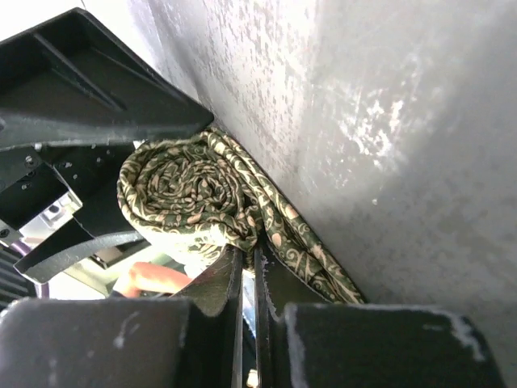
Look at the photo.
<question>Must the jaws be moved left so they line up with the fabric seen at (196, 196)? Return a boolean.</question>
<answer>True</answer>
